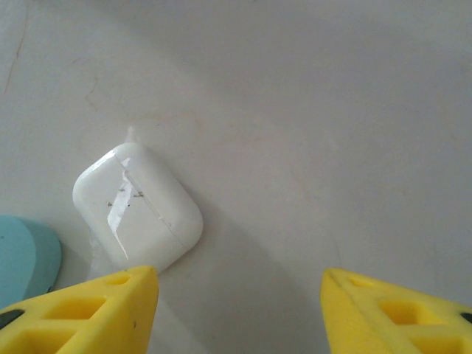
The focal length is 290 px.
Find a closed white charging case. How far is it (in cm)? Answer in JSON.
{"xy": [138, 206], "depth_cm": 12.8}
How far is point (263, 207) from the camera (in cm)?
14.6
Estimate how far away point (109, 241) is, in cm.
12.7
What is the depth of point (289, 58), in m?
0.166
